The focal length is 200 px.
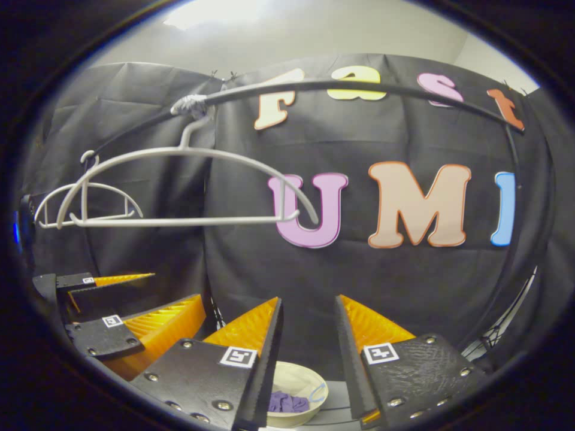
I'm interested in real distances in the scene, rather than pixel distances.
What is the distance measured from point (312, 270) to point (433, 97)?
627 mm

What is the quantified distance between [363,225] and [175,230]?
2.340 feet

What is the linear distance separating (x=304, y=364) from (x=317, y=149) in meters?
1.040

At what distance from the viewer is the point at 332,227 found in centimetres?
60.0

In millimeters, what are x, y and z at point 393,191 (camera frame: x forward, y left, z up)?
(494, -305, 83)

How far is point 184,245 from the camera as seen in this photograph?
73.2 centimetres

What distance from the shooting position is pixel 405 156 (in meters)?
0.483

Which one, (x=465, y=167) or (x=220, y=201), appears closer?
(x=465, y=167)

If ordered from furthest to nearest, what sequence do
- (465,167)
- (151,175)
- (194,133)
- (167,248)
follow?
(194,133), (167,248), (151,175), (465,167)

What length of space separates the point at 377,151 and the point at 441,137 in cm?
24.7

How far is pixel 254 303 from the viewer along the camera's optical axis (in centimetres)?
70.1

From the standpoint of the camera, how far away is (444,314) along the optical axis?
41.4 cm

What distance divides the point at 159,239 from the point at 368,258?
0.772 metres

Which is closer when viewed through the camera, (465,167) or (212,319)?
(465,167)

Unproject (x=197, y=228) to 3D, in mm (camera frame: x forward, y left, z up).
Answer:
(784, 402, -62)

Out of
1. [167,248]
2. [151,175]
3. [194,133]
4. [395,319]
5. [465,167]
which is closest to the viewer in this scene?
[465,167]

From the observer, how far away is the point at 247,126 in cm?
78.3

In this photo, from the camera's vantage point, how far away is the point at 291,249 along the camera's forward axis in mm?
660

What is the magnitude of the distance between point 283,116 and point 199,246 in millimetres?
725

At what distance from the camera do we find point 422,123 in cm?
45.4

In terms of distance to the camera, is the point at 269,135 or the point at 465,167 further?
the point at 269,135

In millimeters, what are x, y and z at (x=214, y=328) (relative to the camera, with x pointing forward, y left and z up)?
(788, 404, -660)

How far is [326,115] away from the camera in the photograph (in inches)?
23.87
